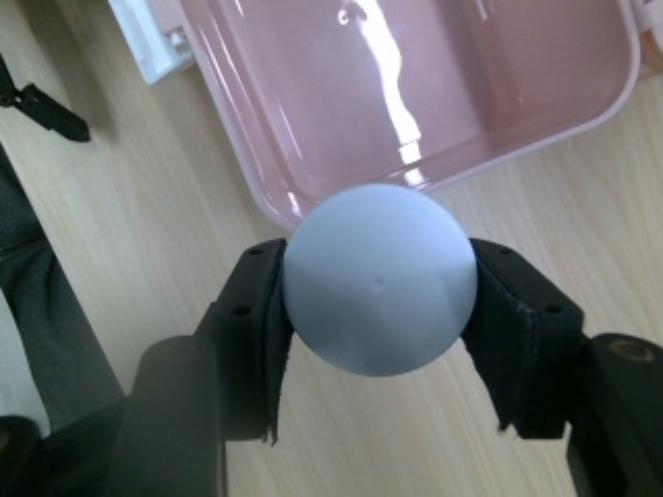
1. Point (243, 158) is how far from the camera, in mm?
~173 millimetres.
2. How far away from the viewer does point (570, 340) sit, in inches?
~2.8 inches.
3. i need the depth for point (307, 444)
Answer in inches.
~13.3 inches.
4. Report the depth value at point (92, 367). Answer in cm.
~39.0 centimetres.
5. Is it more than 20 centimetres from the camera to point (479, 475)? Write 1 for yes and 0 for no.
1
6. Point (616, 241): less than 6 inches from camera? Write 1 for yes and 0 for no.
0
